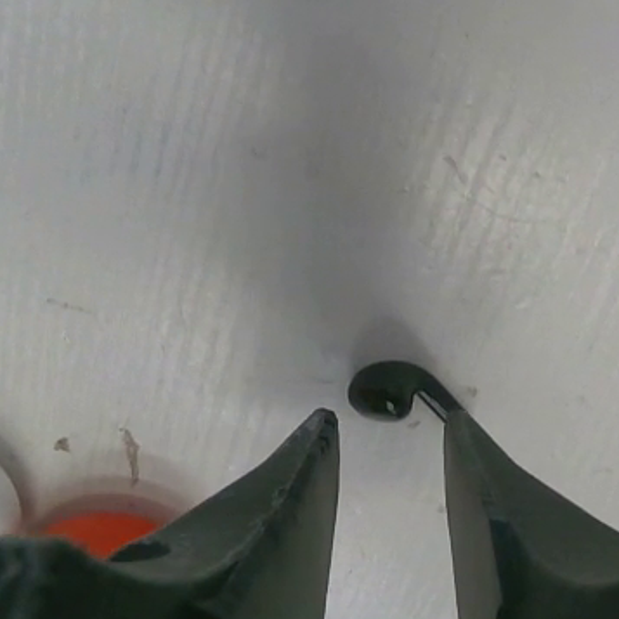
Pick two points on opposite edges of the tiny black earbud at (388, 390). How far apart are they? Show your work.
Real size ≈ 2.5 cm
Opposite edges: (349, 390), (448, 390)
Size in the image = 448 − 349 = 99 px
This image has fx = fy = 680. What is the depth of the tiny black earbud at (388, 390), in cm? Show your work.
Distance from the camera = focal length × real size / size in the image = 680 × 2.5 / 99 = 17.2 cm
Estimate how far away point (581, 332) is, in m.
0.17
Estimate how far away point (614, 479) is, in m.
0.19
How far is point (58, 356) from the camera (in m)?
0.15
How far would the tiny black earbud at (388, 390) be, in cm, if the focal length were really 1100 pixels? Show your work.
Distance from the camera = focal length × real size / size in the image = 1100 × 2.5 / 99 = 27.8 cm
